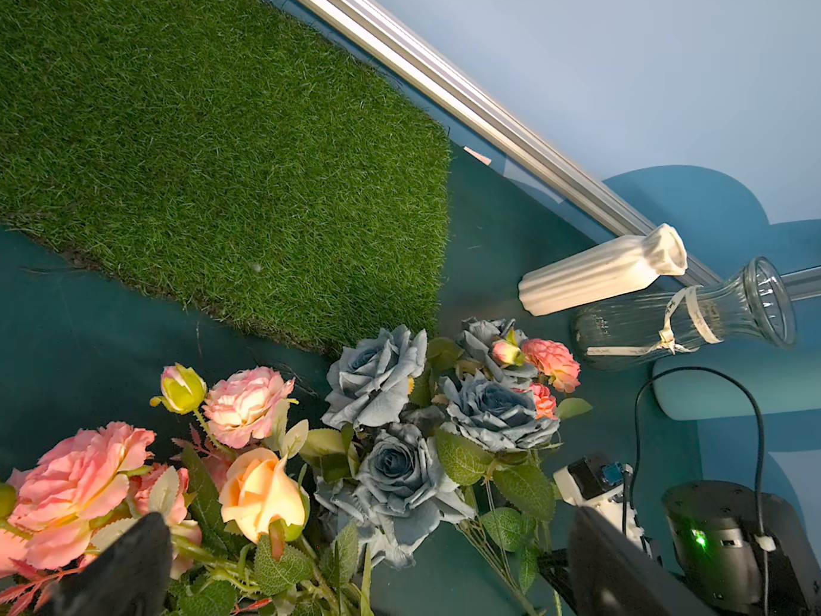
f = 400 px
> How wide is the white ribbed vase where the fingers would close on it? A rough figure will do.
6 centimeters.
